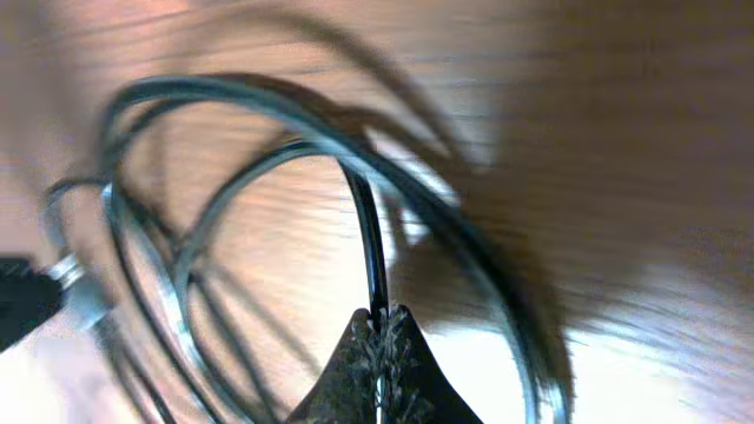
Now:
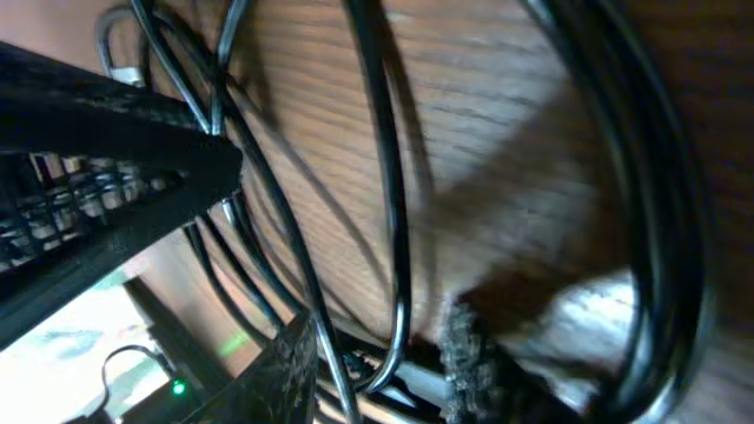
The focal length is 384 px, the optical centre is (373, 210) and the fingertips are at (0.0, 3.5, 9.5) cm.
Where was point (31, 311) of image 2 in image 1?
out of view
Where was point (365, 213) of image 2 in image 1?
[316, 342]
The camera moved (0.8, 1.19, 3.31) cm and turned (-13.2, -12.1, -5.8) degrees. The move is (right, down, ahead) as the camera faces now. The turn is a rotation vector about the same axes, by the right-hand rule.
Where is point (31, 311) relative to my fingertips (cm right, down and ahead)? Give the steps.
Same point in image 1: out of view, so can't triangulate
Depth ≈ 8.3 cm
Right of the camera = (x − centre x) × depth / focal length = (31 − 373) × 8.3 / 384 = -7.4 cm
Down from the camera = (y − centre y) × depth / focal length = (311 − 210) × 8.3 / 384 = 2.2 cm
Offset = (right, down, depth) − fingertips = (-7.4, 2.2, 8.3) − (0.0, 3.5, 9.5) = (-7.4, -1.3, -1.2) cm
If I closed now, would that point be between the fingertips? no
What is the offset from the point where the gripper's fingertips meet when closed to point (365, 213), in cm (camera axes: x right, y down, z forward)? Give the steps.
Same point in image 1: (316, 342)
Lens distortion: small
Without the rotation = (316, 342) rotated by (13.2, 12.1, 5.8) degrees = (391, 246)
Parallax in y = 246 − 213 = 33 px
Pixels from centre = 246 − 210 = 36 px
Depth = (focal length × move down − pixels from centre × move ahead) / parallax = (384 × 1.19 − 36 × 3.31) / 33 = (456.96 − 119.16) / 33 = 337.8 / 33 = 10.2 cm
Right of the camera = (x − centre x) × depth / focal length = (365 − 373) × 10.2 / 384 = -0.2 cm
Down from the camera = (y − centre y) × depth / focal length = (213 − 210) × 10.2 / 384 = 0.1 cm
Offset = (right, down, depth) − fingertips = (-0.2, 0.1, 10.2) − (0.0, 3.5, 9.5) = (-0.2, -3.4, 0.7) cm
If I closed now, would that point be between the fingertips? no
